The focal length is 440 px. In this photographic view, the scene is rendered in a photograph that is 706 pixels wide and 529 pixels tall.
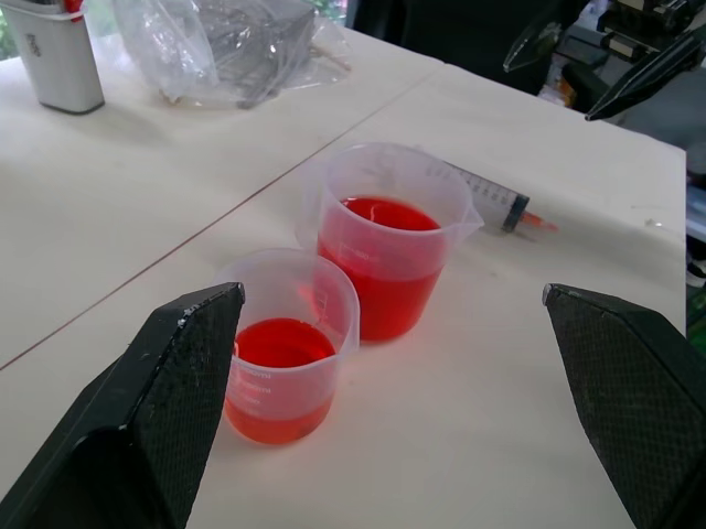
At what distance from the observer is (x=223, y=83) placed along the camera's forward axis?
18.75 inches

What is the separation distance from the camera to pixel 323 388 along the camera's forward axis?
209mm

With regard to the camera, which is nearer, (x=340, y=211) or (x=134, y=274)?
(x=340, y=211)

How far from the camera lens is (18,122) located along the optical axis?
40.4 centimetres

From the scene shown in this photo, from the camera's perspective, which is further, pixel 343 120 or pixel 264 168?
pixel 343 120

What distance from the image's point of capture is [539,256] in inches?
15.22

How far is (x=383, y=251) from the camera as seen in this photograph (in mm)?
241

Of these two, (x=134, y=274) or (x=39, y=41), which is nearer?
(x=134, y=274)

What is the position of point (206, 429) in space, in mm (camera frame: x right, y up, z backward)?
(-26, -29, -78)

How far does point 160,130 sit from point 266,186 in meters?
0.137

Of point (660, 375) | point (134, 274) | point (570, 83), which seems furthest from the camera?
point (570, 83)

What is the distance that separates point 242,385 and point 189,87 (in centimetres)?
32.9

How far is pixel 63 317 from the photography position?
26.9cm

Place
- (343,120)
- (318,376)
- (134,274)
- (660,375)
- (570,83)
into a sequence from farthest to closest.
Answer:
(570,83)
(343,120)
(134,274)
(318,376)
(660,375)

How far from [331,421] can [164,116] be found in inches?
14.63

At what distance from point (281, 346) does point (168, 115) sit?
0.335m

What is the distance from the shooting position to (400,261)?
246 millimetres

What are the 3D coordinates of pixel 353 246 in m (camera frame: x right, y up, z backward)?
(0.001, 0.012, -0.244)

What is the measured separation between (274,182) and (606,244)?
0.325 m

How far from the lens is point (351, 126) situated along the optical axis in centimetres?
50.2

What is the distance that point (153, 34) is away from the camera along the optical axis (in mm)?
395

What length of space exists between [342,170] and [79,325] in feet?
0.629

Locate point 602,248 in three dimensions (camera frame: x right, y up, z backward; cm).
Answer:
(24.0, 1.8, -41.2)
